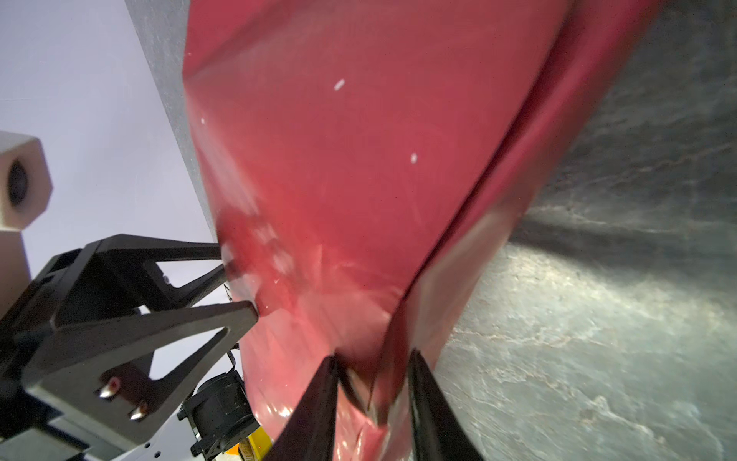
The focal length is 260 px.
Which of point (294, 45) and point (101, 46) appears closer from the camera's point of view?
point (294, 45)

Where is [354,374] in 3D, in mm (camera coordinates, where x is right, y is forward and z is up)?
(-6, 87, -48)

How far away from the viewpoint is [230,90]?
7.5cm

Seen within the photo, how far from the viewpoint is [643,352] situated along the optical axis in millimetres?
92

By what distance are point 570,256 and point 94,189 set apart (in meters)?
0.680

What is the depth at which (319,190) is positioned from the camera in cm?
6.3

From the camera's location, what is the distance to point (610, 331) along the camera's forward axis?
0.097m

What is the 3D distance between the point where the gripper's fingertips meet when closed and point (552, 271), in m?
0.081

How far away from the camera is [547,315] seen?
11.2 cm

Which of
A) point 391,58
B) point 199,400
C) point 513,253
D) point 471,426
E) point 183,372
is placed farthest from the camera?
point 199,400

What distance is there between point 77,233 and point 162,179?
0.501 feet

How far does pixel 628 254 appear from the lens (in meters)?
0.086

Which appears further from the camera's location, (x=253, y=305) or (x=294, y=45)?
(x=253, y=305)

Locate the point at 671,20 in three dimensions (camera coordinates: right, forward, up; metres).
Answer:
(0.076, 0.065, 0.048)

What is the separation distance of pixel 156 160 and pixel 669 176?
678mm

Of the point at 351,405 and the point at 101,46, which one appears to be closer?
the point at 351,405

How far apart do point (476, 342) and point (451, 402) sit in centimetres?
6.2

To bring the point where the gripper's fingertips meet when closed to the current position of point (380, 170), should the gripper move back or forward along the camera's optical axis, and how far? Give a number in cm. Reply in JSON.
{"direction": "back", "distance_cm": 3.9}

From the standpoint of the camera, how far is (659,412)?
95mm

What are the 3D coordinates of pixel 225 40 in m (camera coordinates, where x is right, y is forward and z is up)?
(-0.046, 0.080, 0.053)

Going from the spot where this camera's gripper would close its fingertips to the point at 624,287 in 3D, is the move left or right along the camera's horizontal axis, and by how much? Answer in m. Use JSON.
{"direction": "right", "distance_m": 0.088}

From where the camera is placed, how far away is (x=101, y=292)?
0.478ft

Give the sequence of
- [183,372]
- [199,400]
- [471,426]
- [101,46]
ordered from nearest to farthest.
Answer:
[183,372] → [471,426] → [199,400] → [101,46]

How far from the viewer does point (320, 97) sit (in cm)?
6.0

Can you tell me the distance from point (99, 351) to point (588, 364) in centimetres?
20.3

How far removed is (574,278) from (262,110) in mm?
122

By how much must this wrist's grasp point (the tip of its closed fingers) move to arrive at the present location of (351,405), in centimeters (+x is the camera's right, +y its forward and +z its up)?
(-0.7, 0.1, -1.3)
